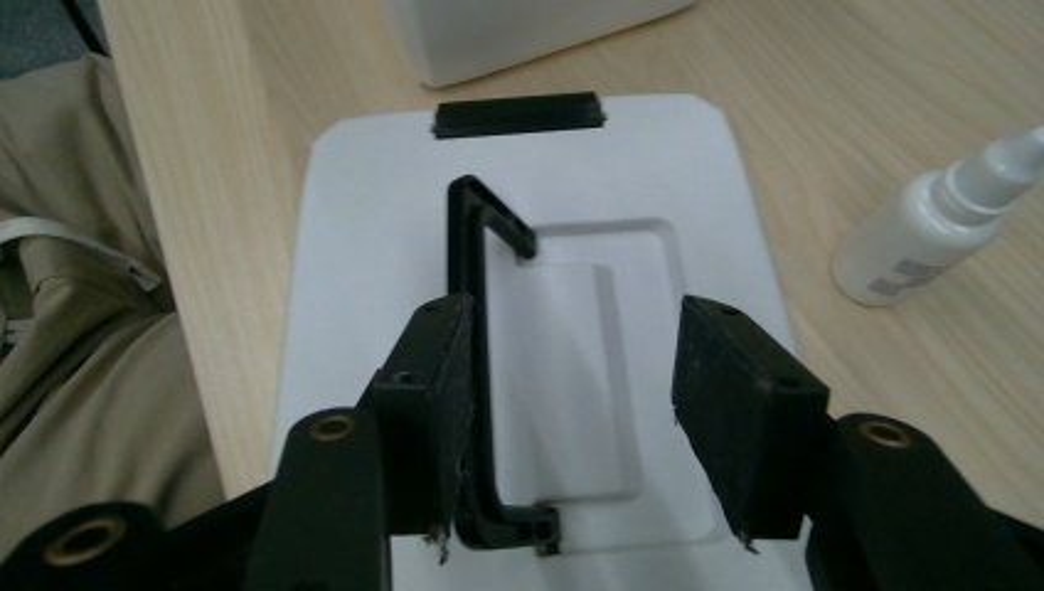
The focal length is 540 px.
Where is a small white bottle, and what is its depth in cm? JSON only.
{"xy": [941, 220], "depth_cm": 16.7}
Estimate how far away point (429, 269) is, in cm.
19.1
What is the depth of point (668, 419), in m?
0.176
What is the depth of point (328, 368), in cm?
17.8
